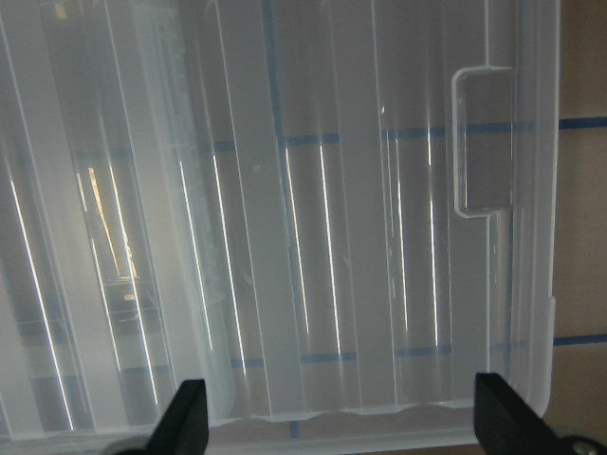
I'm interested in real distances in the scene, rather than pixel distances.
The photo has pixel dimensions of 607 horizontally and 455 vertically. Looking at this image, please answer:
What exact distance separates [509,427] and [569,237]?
1.348 feet

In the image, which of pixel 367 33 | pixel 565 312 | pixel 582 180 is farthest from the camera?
pixel 565 312

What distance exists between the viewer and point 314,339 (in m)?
0.49

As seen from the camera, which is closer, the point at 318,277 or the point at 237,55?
the point at 237,55

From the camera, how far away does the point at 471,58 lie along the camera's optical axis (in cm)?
41.8

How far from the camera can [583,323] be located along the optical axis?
488 millimetres

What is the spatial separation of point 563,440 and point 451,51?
388 mm

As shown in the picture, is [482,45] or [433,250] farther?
[433,250]

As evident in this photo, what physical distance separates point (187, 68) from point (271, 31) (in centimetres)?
8.6

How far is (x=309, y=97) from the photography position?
1.392 ft

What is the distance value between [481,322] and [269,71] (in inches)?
13.66

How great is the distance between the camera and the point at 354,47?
41.4cm

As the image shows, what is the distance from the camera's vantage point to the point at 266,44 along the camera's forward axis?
41.2 centimetres

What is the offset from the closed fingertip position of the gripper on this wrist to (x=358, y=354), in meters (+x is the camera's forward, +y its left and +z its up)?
(0.332, -0.048, -0.082)

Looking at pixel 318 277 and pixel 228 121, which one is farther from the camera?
pixel 318 277

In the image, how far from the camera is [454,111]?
430 millimetres

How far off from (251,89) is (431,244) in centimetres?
24.0

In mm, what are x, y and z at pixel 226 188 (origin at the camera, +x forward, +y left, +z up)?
(443, 79, 41)

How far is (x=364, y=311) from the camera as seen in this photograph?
1.574 feet

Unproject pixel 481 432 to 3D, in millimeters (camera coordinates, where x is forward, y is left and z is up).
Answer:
(141, -57, -65)

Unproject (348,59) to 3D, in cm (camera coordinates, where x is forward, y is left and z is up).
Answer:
(41.6, -4.1, 16.1)

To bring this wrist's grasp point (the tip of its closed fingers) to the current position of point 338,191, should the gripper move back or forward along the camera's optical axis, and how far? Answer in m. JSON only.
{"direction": "forward", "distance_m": 0.287}

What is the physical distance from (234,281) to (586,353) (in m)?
0.40

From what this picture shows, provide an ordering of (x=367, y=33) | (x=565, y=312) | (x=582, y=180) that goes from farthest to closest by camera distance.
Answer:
(x=565, y=312), (x=582, y=180), (x=367, y=33)

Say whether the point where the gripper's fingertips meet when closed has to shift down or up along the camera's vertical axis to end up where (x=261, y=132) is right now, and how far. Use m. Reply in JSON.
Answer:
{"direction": "up", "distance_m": 0.153}

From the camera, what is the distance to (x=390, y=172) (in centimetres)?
44.3

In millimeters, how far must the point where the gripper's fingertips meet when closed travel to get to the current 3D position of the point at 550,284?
170
